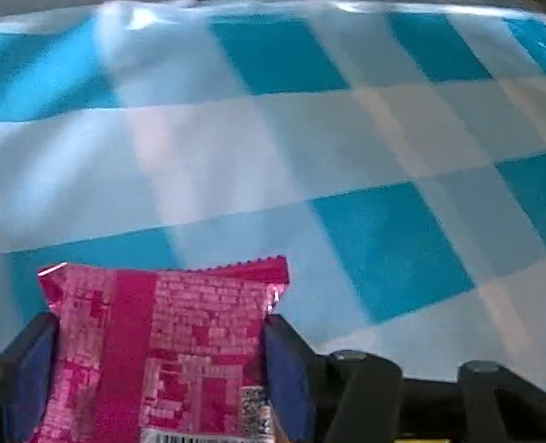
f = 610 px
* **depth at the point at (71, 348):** 0.13 meters.
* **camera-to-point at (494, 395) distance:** 0.09 meters.
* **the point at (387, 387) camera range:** 0.09 meters.
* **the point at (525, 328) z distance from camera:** 0.23 meters.
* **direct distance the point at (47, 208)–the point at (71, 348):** 0.07 meters.
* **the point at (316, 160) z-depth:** 0.24 meters.
